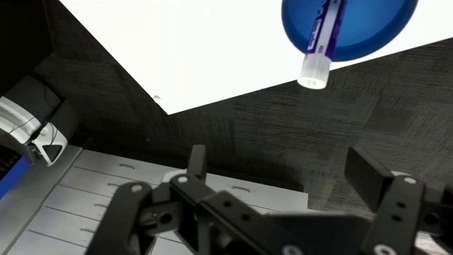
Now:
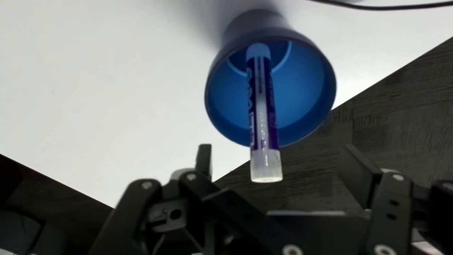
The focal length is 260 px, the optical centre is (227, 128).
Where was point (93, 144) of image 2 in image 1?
[148, 21]
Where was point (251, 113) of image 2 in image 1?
[318, 20]
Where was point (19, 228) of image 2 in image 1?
[41, 97]
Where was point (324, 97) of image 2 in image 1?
[392, 25]
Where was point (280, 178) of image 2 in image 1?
[324, 84]
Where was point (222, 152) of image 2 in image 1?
[261, 68]
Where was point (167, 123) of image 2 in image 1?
[223, 22]
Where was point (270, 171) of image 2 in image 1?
[318, 74]
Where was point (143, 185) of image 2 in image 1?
on the gripper
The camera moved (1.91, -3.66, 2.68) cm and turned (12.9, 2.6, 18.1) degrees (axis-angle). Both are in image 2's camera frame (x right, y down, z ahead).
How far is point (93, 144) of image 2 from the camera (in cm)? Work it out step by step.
Same point in image 1: (148, 21)
Lens distortion: small
With the camera's turn undone = (148, 21) rotated by (-12.9, -2.6, -18.1) degrees = (120, 112)
Parallax in y = 112 - 144 = -32 px
Pixels from centre = 112 - 128 = -16 px
Depth = (focal length * move down - pixels from centre * move ahead) / parallax = (260 * (-3.66) - (-16) * 2.68) / (-32) = (-951.6 - (-42.88)) / (-32) = -908.72 / (-32) = 28.4 cm
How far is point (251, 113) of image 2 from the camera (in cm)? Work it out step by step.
Same point in image 1: (318, 20)
Lens distortion: small
With the camera's turn undone = (318, 20) rotated by (-12.9, -2.6, -18.1) degrees = (273, 65)
Parallax in y = 65 - 113 = -48 px
Pixels from centre = 65 - 128 = -63 px
Depth = (focal length * move down - pixels from centre * move ahead) / parallax = (260 * (-3.66) - (-63) * 2.68) / (-48) = (-951.6 - (-168.84)) / (-48) = -782.76 / (-48) = 16.3 cm
